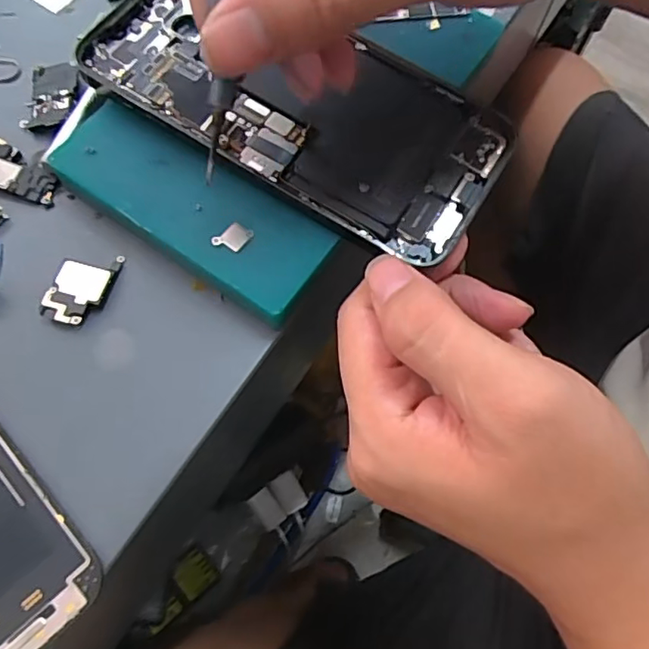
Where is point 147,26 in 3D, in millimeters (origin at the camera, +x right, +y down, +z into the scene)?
(-71, -120, 227)

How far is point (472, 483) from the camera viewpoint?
0.518ft

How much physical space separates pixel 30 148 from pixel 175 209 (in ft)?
0.254

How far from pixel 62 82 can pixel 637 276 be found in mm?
455

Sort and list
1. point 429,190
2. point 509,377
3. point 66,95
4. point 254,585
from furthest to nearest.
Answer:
point 254,585 > point 66,95 > point 429,190 > point 509,377

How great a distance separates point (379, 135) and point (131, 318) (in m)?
0.115

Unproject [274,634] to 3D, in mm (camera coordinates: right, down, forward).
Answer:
(-35, 221, 404)

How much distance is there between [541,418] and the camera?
0.490 feet

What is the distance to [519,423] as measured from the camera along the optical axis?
150 millimetres

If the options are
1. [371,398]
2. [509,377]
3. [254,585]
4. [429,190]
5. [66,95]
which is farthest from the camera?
[254,585]

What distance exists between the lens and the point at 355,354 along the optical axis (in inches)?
7.27

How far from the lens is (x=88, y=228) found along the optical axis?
8.59 inches

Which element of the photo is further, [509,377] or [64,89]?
[64,89]

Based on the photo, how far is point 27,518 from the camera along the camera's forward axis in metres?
0.177

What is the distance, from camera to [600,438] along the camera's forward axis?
0.152 metres

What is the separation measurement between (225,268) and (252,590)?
52.4cm

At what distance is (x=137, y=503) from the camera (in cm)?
18.2

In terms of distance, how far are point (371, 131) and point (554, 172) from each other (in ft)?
1.238

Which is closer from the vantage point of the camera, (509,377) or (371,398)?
(509,377)

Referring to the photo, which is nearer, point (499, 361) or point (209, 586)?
point (499, 361)

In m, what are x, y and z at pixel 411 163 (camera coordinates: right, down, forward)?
(0.032, -0.060, 0.209)

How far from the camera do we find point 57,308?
201mm

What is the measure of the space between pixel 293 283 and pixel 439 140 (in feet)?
0.262
